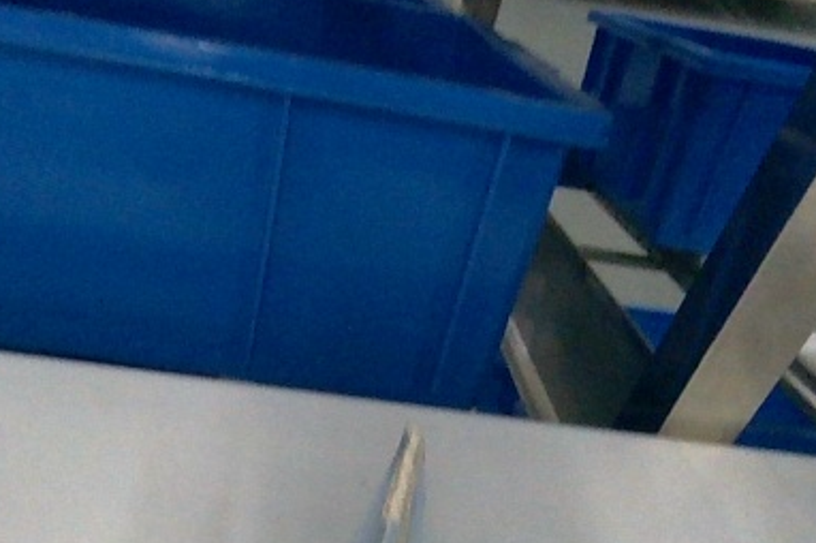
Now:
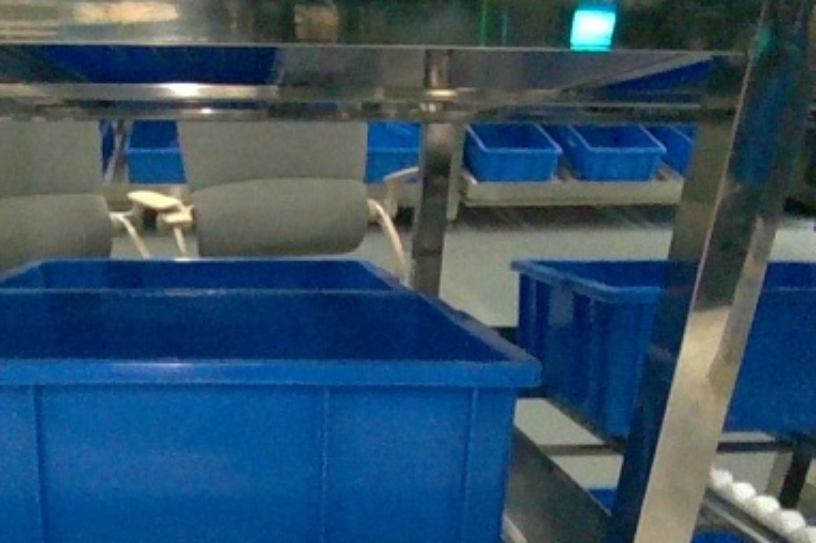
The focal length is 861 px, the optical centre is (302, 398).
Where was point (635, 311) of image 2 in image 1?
[737, 90]
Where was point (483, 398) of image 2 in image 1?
[516, 155]
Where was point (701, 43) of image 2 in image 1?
out of view
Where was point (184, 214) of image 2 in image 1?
out of view
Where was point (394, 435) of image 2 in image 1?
[378, 185]
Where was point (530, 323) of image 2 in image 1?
[595, 94]
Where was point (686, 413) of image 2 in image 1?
out of view
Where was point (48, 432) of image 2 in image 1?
out of view
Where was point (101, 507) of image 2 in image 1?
out of view
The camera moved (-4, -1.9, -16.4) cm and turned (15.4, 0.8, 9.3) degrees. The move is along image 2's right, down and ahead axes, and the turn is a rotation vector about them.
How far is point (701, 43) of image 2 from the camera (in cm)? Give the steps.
Same point in image 1: out of view, so can't triangulate
Depth by eye ≈ 40.5 cm
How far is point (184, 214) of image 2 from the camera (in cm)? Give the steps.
Same point in image 1: out of view, so can't triangulate
Depth by eye ≈ 167.3 cm
